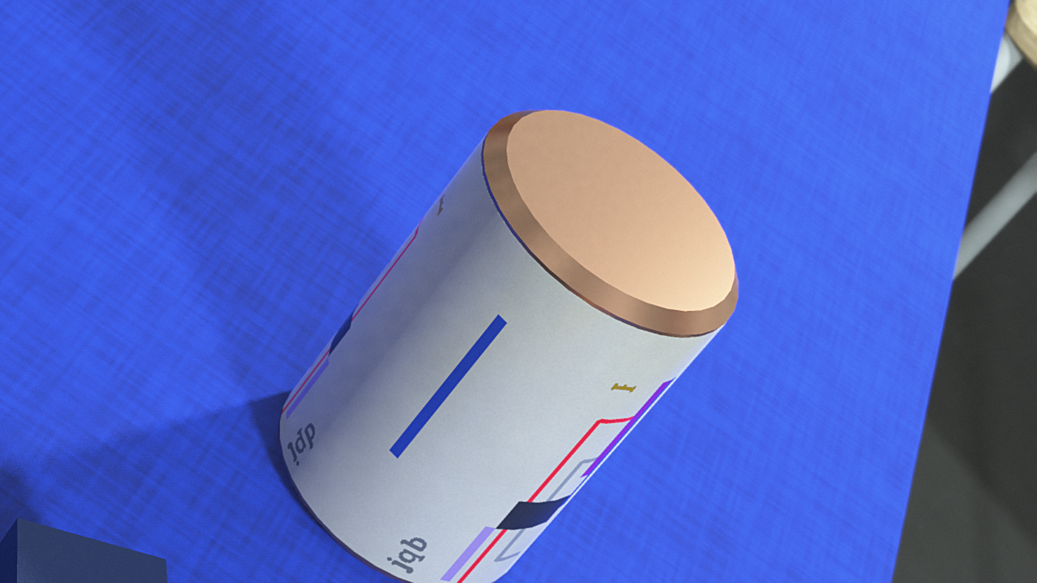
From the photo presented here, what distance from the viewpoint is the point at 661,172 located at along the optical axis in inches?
24.60

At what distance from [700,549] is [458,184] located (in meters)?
0.170

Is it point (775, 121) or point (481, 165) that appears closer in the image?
point (481, 165)

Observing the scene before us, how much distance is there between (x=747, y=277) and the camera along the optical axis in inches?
33.06

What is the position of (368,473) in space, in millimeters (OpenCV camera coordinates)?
(-37, 45, 617)

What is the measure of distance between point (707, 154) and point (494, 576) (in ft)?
0.911

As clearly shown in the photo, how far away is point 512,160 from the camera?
0.589 m

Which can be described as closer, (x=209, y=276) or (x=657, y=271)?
(x=657, y=271)

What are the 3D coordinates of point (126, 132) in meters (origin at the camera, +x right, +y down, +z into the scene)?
(-0.111, -0.045, 0.704)

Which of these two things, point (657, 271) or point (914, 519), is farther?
point (914, 519)

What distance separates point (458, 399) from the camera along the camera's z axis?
597 millimetres

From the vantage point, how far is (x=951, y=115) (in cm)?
102.3

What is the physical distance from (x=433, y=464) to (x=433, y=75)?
23.9 centimetres

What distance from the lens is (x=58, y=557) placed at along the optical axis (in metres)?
0.527

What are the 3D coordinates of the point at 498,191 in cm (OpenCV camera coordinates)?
(-0.5, -2.3, 58.2)

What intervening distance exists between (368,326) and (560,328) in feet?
0.196

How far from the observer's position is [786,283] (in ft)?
2.794

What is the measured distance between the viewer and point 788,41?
985mm

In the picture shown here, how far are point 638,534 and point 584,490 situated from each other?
0.065 feet

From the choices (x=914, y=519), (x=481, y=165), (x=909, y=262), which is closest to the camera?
(x=481, y=165)

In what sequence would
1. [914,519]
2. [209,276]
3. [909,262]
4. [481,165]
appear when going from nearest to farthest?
[481,165], [209,276], [909,262], [914,519]

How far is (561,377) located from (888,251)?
347 mm

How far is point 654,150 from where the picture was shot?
2.838 feet
